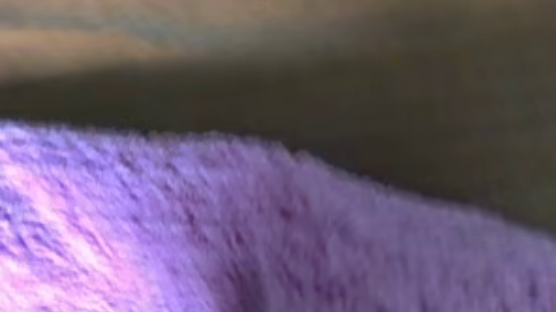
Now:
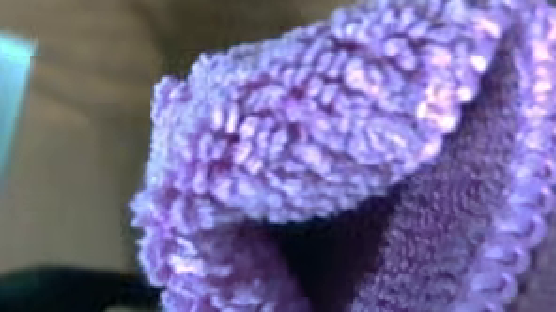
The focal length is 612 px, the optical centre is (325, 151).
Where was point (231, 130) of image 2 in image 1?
moved
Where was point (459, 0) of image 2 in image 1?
moved
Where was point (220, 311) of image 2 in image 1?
moved
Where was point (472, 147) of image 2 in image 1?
moved
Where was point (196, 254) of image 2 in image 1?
moved
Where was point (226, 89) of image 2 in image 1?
moved
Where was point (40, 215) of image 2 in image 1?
out of view
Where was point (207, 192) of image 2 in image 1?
moved
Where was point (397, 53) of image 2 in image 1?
moved
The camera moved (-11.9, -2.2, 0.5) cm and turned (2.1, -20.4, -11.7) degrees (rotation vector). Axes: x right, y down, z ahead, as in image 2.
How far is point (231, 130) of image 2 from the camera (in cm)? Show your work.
Same point in image 1: it moved, so can't triangulate
Depth ≈ 7.5 cm
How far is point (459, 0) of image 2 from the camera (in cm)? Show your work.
Same point in image 1: it moved, so can't triangulate
Depth ≈ 7.5 cm
